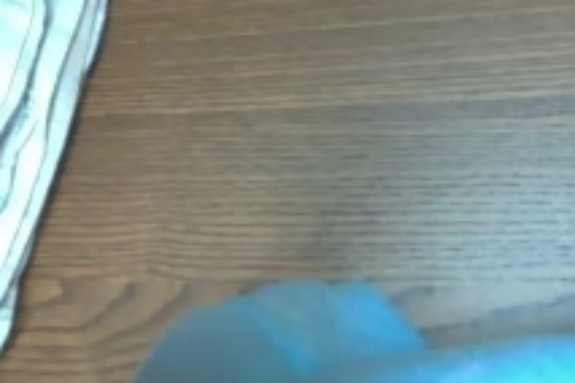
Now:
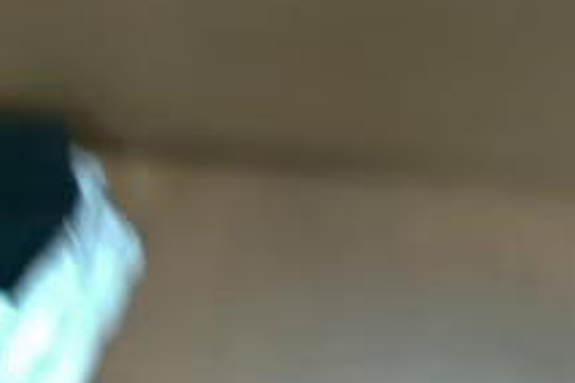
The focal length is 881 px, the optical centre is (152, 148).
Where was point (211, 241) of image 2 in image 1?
out of view
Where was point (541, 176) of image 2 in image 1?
out of view
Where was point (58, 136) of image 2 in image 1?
out of view
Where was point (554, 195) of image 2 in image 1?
out of view
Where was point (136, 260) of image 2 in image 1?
out of view
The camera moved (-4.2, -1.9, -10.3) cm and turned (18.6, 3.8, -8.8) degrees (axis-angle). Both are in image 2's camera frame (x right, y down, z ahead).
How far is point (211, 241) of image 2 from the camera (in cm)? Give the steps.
Match in image 1: out of view, so can't triangulate
Depth ≈ 60.7 cm
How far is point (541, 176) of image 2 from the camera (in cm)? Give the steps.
Match in image 1: out of view, so can't triangulate
Depth ≈ 59.6 cm
